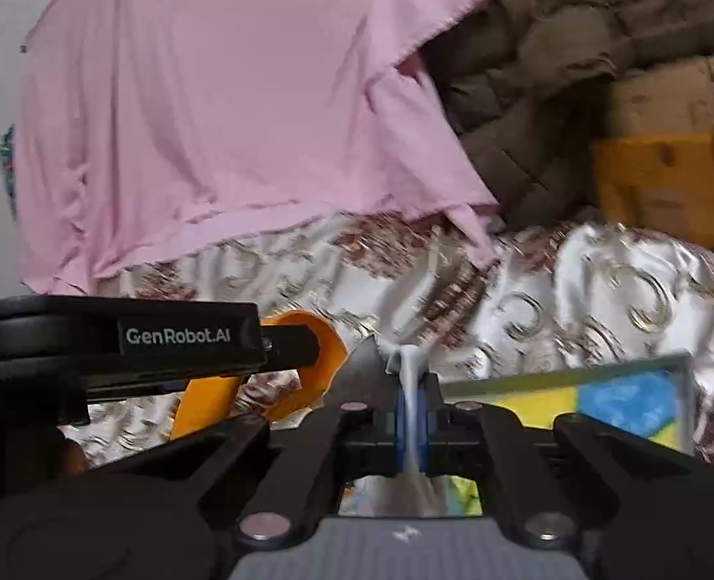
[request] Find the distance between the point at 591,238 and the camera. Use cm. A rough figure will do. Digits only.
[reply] 44
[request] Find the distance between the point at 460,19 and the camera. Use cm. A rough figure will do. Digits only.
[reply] 63
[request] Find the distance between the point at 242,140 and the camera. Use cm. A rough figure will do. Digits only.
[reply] 98
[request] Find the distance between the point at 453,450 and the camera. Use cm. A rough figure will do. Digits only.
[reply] 9
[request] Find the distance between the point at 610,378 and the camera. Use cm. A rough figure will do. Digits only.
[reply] 27
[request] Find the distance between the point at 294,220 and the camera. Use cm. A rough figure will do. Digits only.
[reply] 78
